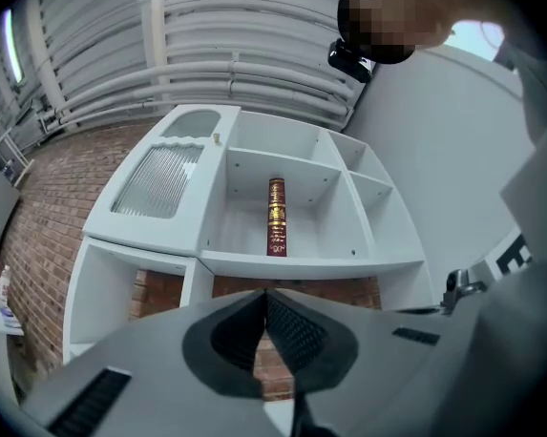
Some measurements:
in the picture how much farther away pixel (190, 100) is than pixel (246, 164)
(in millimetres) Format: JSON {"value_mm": 455}
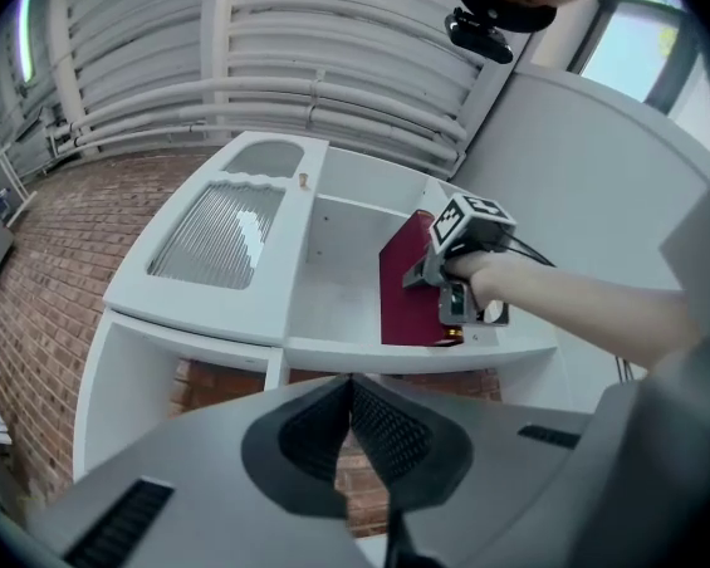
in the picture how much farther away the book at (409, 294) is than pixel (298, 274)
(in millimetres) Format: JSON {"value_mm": 65}
